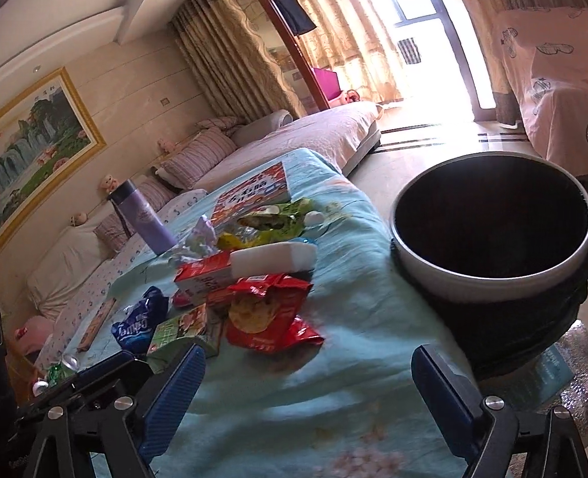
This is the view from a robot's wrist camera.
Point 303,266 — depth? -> 25.4 centimeters
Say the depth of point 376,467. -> 10.5 centimeters
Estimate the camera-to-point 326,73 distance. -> 306.7 centimeters
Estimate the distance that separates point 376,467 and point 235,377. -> 14.4 centimeters
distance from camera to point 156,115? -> 240.7 centimeters
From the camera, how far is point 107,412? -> 5.7 centimeters
